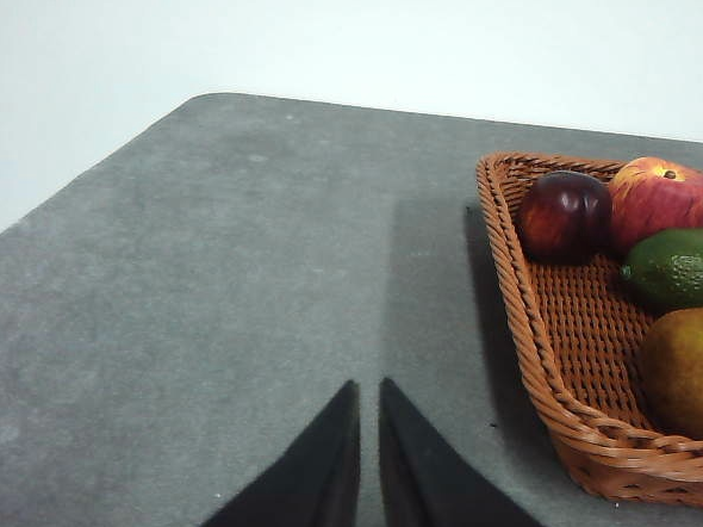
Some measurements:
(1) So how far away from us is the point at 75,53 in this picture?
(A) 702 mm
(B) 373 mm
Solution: A
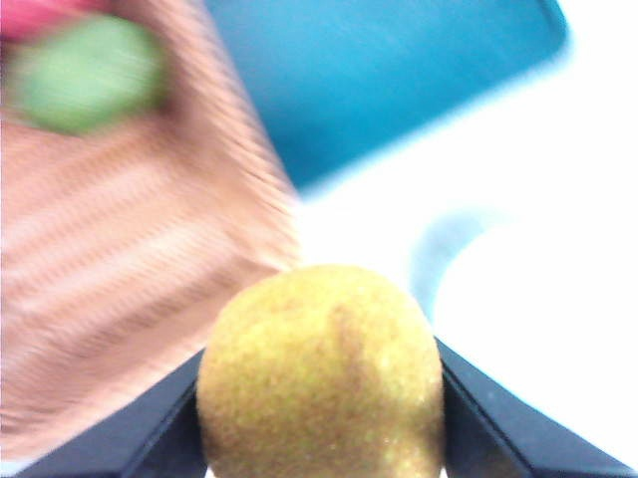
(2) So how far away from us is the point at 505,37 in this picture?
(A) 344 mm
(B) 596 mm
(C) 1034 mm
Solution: A
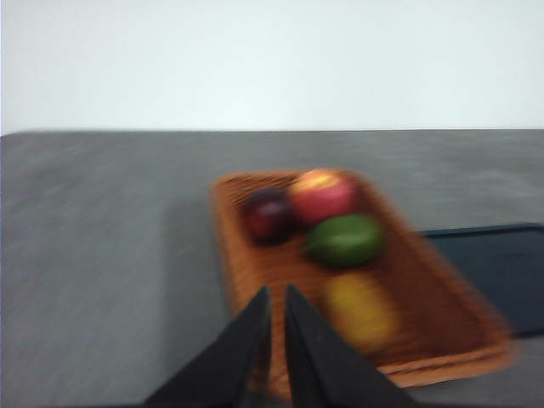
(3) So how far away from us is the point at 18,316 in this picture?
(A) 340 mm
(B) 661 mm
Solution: A
